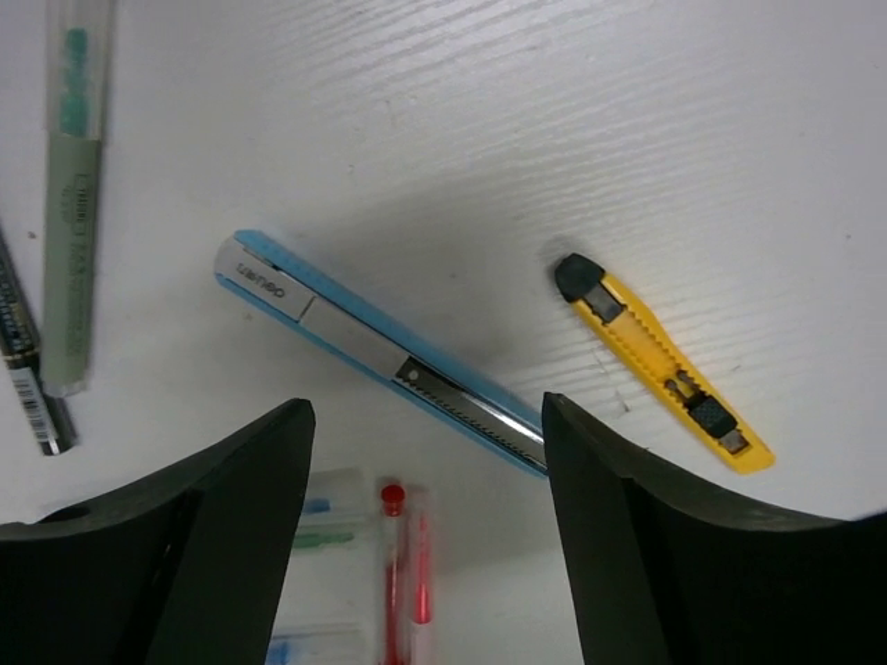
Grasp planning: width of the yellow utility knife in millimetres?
15
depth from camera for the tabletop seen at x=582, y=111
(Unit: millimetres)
148
